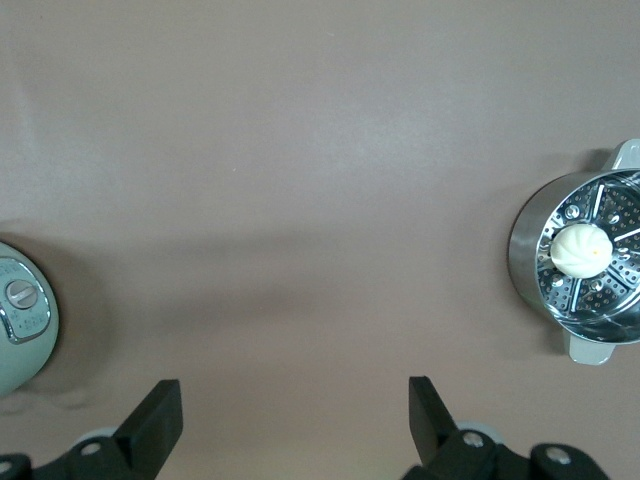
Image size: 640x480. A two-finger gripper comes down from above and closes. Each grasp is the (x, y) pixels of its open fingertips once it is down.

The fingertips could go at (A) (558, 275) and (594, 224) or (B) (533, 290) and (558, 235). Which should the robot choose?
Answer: A

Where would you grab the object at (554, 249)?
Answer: [[564, 278], [587, 220]]

